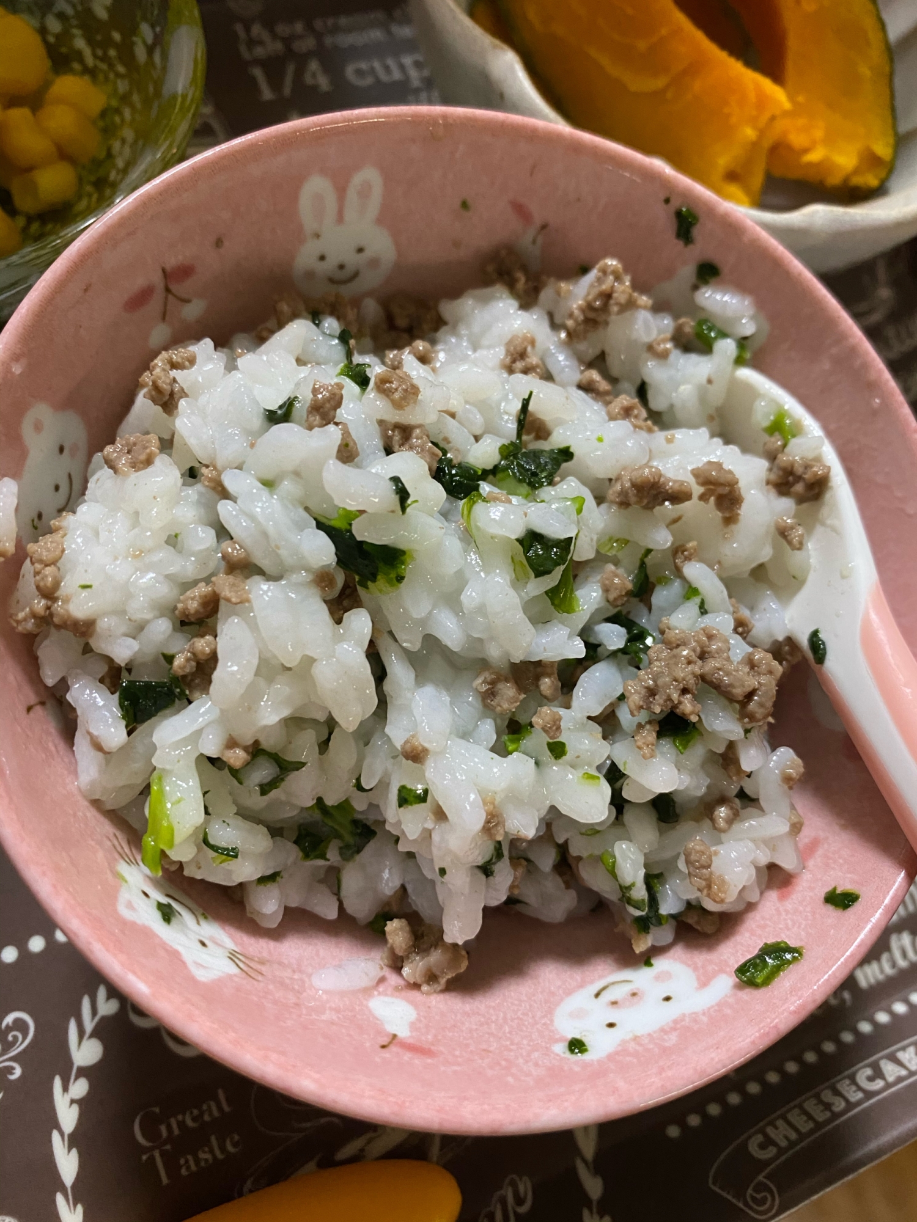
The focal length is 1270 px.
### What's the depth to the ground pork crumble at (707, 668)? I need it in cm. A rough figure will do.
about 17 centimetres

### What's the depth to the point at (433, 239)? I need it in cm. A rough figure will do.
about 18 centimetres

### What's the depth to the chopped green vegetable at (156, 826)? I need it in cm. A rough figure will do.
about 15 centimetres

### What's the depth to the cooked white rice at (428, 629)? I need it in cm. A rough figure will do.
about 16 centimetres

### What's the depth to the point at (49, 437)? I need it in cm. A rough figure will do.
about 16 centimetres

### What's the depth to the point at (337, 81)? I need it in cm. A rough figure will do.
about 23 centimetres

